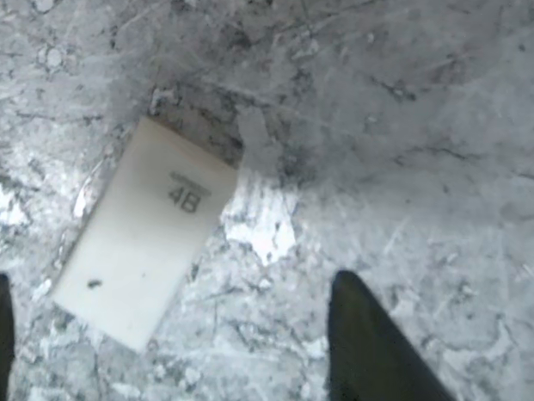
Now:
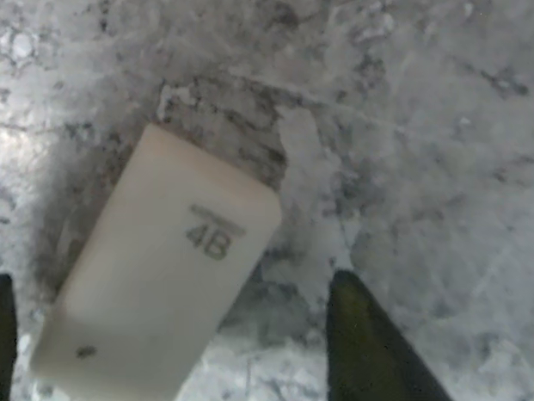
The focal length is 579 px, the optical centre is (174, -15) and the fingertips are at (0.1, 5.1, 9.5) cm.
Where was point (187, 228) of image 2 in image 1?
[168, 190]
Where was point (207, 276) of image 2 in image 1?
[183, 227]
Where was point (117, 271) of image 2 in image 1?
[117, 226]
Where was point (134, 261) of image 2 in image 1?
[130, 218]
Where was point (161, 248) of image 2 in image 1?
[151, 208]
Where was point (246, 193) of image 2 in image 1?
[214, 169]
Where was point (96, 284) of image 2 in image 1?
[102, 235]
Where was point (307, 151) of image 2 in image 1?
[258, 140]
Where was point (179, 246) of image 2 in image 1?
[163, 205]
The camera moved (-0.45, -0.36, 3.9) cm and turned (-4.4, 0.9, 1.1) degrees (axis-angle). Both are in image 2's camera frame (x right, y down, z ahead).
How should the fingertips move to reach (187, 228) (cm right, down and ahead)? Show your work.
In image 1: (168, 190)
Lens distortion: small
With the camera's turn undone = (168, 190) rotated by (4.4, -0.9, -1.1) degrees = (163, 141)
Shift in y = 141 - 228 = -87 px
Pixels from centre = 141 - (-15) = 156 px
Depth = (focal length * move down - pixels from centre * move ahead) / shift = (579 * (-0.36) - 156 * 3.9) / (-87) = (-208.44 - 608.4) / (-87) = -816.84 / (-87) = 9.4 cm
Right of the camera ≈ 0.2 cm
Down from the camera ≈ 3.7 cm
From the fingertips = (right, down, depth) - fingertips = (0.2, 3.7, 9.4) - (0.1, 5.1, 9.5) = (0.1, -1.4, -0.1) cm
Would closing now pinch that exact spot? maybe
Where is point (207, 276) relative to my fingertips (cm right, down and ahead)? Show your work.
In image 1: (183, 227)
Lens distortion: small
With the camera's turn undone = (183, 227) rotated by (4.4, -0.9, -1.1) degrees = (178, 176)
Shift in y = 176 - 276 = -100 px
Pixels from centre = 176 - (-15) = 191 px
Depth = (focal length * move down - pixels from centre * move ahead) / shift = (579 * (-0.36) - 191 * 3.9) / (-100) = (-208.44 - 744.9) / (-100) = -953.34 / (-100) = 9.5 cm
Right of the camera ≈ 0.5 cm
Down from the camera ≈ 4.5 cm
From the fingertips = (right, down, depth) - fingertips = (0.5, 4.5, 9.5) - (0.1, 5.1, 9.5) = (0.4, -0.6, 0.0) cm
Would closing now pinch that exact spot? yes
